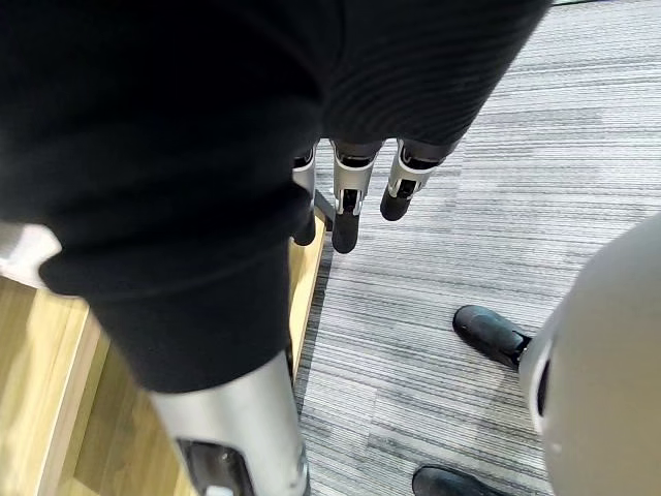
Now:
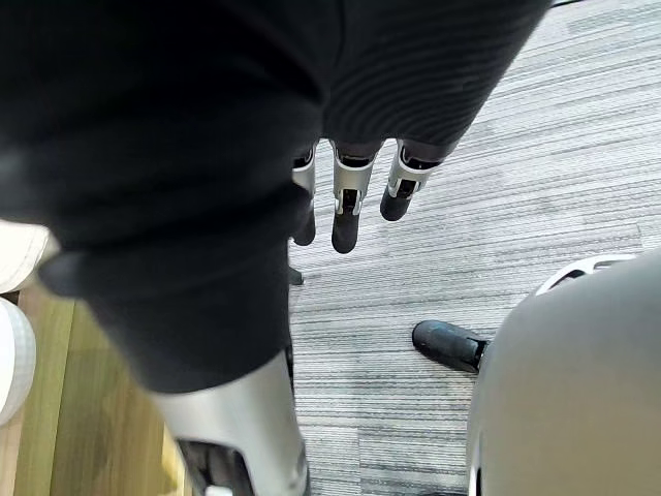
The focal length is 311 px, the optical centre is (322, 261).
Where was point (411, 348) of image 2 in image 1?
[449, 328]
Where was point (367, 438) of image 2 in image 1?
[383, 400]
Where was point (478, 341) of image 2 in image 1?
[524, 336]
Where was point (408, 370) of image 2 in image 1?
[441, 348]
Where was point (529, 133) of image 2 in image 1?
[641, 133]
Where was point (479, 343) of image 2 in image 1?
[524, 338]
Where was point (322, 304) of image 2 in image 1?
[368, 266]
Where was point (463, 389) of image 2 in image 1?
[493, 379]
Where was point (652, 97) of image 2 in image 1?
out of view
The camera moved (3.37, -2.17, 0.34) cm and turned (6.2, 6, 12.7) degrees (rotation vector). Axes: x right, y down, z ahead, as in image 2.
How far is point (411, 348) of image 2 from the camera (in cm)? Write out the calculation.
Same point in image 1: (449, 328)
Lens distortion: small
Corrected for the turn = (449, 328) rotated by (-6.2, -6, -12.7) degrees = (430, 335)
Parallax in x = 430 - 411 = 19 px
Pixels from centre = 430 - 322 = 108 px
Depth = (focal length * move right - pixels from centre * move ahead) / parallax = (311 * 3.37 - 108 * 0.34) / 19 = (1048.07 - 36.72) / 19 = 1011.35 / 19 = 53.2 cm
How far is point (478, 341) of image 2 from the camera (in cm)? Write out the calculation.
Same point in image 1: (524, 336)
Lens distortion: small
Corrected for the turn = (524, 336) rotated by (-6.2, -6, -12.7) degrees = (499, 325)
Parallax in x = 499 - 478 = 21 px
Pixels from centre = 499 - 322 = 177 px
Depth = (focal length * move right - pixels from centre * move ahead) / parallax = (311 * 3.37 - 177 * 0.34) / 21 = (1048.07 - 60.18) / 21 = 987.89 / 21 = 47.0 cm
